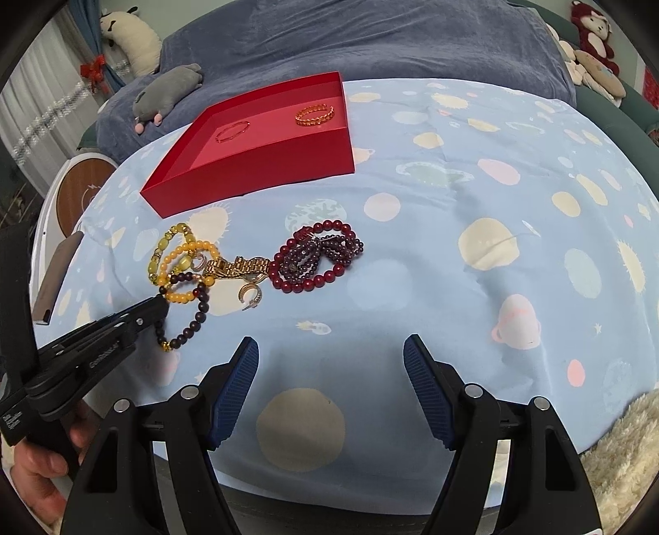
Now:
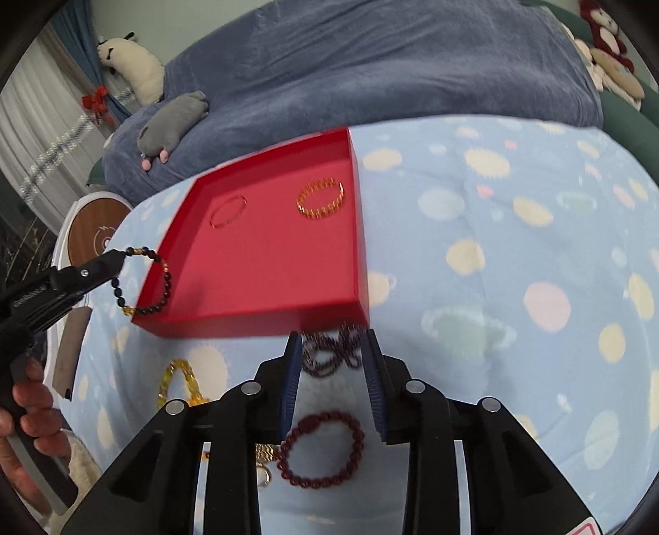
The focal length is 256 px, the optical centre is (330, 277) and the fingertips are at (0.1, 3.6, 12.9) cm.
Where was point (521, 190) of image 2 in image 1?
[475, 115]
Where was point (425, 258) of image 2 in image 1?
[397, 140]
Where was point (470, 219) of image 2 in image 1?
[432, 123]
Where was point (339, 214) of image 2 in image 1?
[330, 121]
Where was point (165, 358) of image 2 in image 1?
[164, 230]
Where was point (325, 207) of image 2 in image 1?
[319, 118]
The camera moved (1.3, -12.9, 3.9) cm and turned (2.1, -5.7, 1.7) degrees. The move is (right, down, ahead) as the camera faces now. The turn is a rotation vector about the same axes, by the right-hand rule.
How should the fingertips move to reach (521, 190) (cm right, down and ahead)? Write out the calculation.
Same point in image 1: (475, 115)
Lens distortion: too large to triangulate
Depth by eye ≈ 21.1 cm
Right of the camera ≈ 21.0 cm
Down from the camera ≈ -9.5 cm
Offset = (right, down, depth) − fingertips = (21.0, -9.5, 21.1) − (0.1, 3.6, 12.9) = (20.9, -13.1, 8.2) cm
Between the fingers? no
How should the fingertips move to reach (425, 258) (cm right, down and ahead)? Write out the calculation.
Same point in image 1: (397, 140)
Lens distortion: too large to triangulate
Depth by eye ≈ 20.6 cm
Right of the camera ≈ 8.0 cm
Down from the camera ≈ -1.6 cm
Offset = (right, down, depth) − fingertips = (8.0, -1.6, 20.6) − (0.1, 3.6, 12.9) = (7.9, -5.2, 7.7) cm
Between the fingers? no
